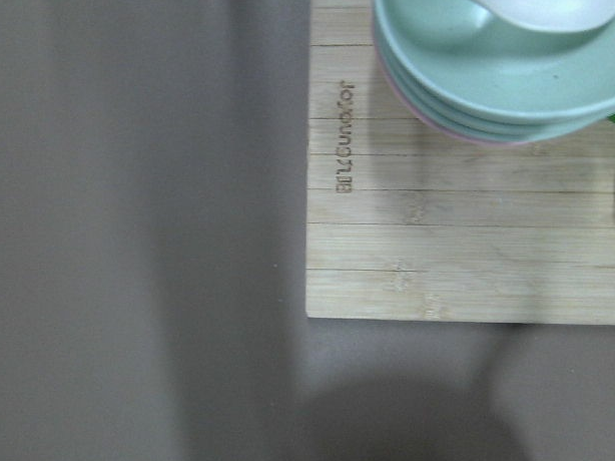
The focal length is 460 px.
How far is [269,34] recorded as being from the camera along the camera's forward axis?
0.307 m

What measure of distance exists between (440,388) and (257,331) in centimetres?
13.5

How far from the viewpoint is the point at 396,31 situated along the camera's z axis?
0.667ft

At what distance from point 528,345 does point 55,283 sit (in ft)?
1.111

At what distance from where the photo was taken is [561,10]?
21.0 cm

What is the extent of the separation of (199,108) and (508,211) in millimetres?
215

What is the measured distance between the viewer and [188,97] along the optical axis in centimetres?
31.6

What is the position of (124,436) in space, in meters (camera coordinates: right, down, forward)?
(-0.137, 0.154, 0.348)

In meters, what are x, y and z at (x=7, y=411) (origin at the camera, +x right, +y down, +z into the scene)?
(-0.228, 0.138, 0.353)

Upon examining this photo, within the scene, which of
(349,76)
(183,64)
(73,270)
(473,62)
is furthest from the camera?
(73,270)

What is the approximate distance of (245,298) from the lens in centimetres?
32.9

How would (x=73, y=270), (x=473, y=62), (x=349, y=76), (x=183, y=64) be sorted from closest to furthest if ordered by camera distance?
(x=473, y=62), (x=349, y=76), (x=183, y=64), (x=73, y=270)

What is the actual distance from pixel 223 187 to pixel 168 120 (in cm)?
5.9

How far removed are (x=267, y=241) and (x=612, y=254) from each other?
0.734ft

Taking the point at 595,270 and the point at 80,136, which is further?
the point at 80,136

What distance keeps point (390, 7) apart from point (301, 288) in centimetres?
18.9

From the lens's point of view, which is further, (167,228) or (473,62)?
(167,228)

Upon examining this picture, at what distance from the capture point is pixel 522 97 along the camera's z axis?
8.62 inches

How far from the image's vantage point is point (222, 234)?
0.325m

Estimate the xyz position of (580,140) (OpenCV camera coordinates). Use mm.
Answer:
(169, -56, 285)

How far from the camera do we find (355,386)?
331mm

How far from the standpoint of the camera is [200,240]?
0.327 meters
